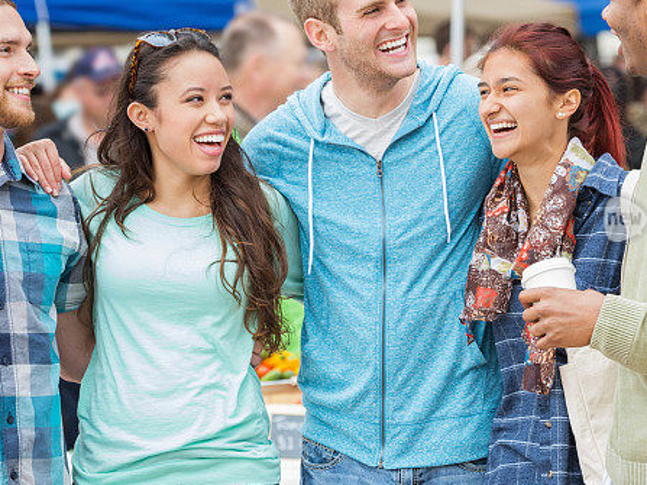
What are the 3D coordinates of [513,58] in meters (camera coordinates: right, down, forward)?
(0.43, -0.41, 2.99)

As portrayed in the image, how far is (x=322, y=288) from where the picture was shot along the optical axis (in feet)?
10.5

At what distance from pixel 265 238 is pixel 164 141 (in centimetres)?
33

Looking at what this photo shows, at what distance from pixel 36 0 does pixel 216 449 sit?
5.82 metres

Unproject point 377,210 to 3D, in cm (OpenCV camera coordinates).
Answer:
(13, -8, 315)

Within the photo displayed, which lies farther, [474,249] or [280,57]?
[280,57]

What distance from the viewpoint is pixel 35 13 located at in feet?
28.3

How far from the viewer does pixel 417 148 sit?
319 centimetres

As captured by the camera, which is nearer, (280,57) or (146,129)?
(146,129)

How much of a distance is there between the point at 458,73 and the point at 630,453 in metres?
1.25

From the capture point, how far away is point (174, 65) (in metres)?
3.15

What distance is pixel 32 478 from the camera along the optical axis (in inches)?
113

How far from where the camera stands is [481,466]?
3.06 meters

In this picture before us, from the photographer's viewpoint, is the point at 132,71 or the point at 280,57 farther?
the point at 280,57

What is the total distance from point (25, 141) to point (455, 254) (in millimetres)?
3602

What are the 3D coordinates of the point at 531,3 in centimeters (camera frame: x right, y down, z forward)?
(218, -250, 1385)

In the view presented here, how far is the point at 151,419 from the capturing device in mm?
2977

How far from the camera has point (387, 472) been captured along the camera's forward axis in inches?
121

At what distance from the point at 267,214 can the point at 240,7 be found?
6.12 metres

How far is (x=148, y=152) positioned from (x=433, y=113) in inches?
27.6

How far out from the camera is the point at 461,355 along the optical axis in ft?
10.1
